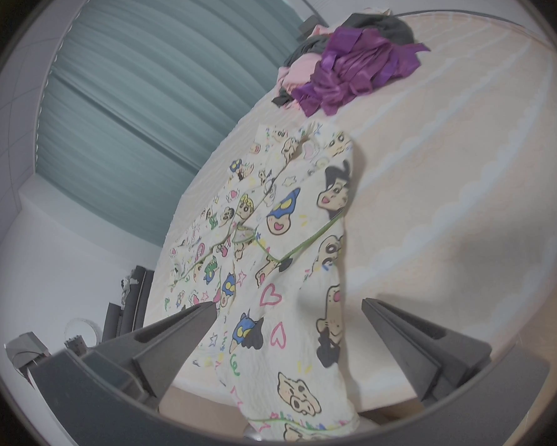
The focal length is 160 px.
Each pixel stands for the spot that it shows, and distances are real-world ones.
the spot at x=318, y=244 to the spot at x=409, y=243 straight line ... 7.6 cm
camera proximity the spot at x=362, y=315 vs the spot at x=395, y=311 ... The spot at x=395, y=311
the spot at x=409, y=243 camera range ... 9.7 cm
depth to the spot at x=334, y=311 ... 10.8 cm
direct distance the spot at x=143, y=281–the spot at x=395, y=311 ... 263.5 cm
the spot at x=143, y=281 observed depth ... 173.9 cm
